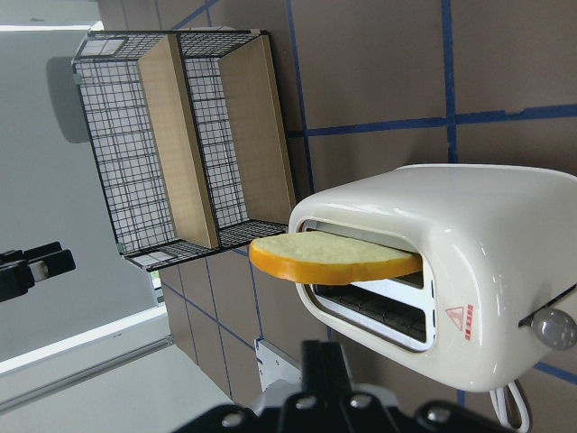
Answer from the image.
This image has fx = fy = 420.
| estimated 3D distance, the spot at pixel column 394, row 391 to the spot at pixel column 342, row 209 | 37.6 cm. |
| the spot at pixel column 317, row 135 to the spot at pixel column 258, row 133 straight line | 13.1 cm. |
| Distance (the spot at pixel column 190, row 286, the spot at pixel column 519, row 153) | 105.9 cm. |
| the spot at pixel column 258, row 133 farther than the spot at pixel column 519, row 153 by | 31.4 cm. |
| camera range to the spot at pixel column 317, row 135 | 59.2 cm. |
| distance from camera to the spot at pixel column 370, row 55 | 47.9 cm. |
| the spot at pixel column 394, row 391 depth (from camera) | 59.3 cm. |
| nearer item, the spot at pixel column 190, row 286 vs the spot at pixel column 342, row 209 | The spot at pixel column 342, row 209. |
